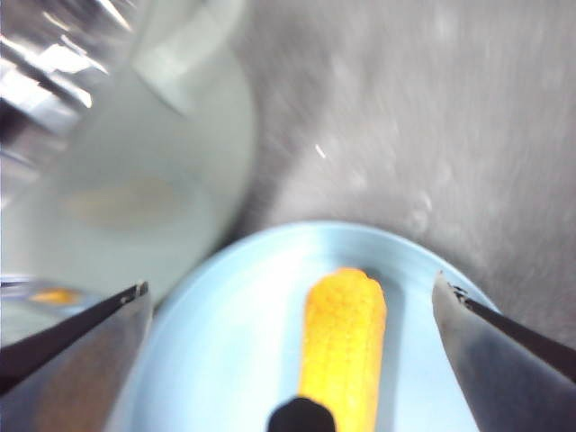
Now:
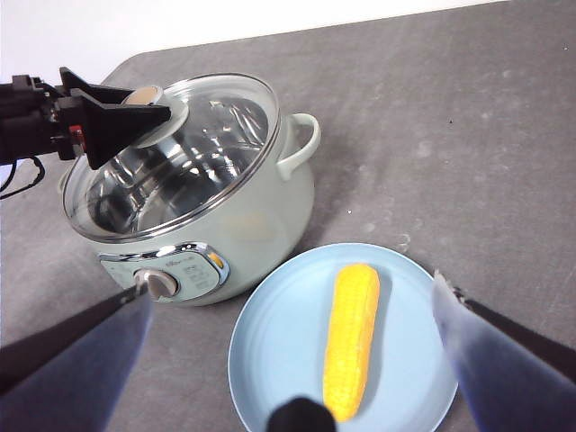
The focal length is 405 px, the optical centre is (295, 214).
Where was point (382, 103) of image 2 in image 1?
out of view
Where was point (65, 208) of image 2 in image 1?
out of view
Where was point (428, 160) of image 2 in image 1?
[455, 45]
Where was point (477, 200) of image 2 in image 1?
[550, 123]
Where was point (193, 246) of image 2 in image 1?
out of view
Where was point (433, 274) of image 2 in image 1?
[475, 279]
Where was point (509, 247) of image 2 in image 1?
out of view
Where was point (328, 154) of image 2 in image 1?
[277, 40]
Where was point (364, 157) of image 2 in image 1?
[341, 44]
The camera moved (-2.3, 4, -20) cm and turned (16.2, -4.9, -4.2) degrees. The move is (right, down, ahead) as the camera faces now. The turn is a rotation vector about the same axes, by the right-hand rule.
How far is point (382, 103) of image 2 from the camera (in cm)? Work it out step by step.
Same point in image 1: out of view, so can't triangulate
Estimated depth ≈ 57.9 cm
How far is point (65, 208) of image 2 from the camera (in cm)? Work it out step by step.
Same point in image 1: out of view, so can't triangulate
Estimated depth ≈ 40.3 cm
